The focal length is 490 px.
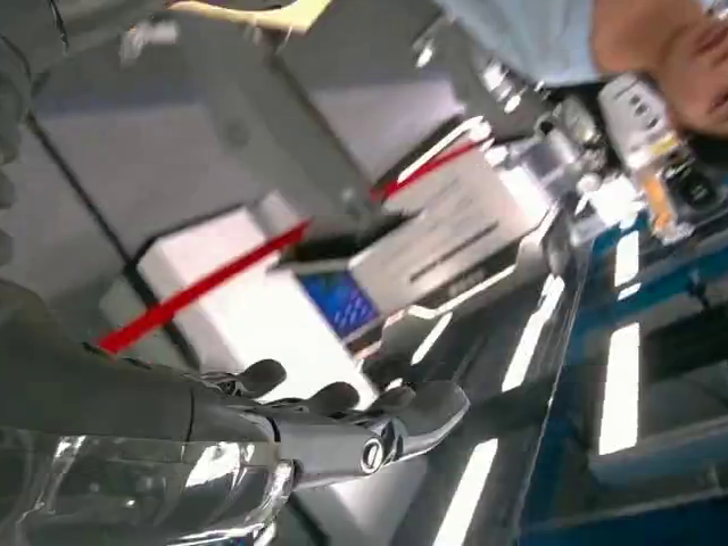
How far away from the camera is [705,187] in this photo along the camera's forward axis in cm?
185.1

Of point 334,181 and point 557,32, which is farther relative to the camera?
point 334,181

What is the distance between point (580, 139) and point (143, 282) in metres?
2.565

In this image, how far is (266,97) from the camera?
144.6 cm

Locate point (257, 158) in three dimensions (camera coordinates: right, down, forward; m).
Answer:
(-0.321, -0.345, 1.476)

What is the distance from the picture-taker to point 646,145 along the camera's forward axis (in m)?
1.803

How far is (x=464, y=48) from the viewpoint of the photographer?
306.5 centimetres

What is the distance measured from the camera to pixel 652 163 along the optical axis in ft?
5.982

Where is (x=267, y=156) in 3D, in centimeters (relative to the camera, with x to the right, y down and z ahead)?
(-28.5, -34.5, 145.1)

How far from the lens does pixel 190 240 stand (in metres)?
3.136

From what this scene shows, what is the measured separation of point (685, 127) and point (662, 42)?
140 millimetres

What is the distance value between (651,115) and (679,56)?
1.153 m

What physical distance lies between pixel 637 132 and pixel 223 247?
2.449 metres

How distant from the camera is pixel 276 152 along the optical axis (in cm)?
142.9

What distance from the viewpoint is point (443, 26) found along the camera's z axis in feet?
10.051

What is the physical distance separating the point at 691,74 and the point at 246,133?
1098 millimetres

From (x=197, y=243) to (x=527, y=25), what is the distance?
2.703m

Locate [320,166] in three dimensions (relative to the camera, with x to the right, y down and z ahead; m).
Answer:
(-0.131, -0.316, 1.461)

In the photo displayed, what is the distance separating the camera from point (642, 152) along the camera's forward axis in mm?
1818
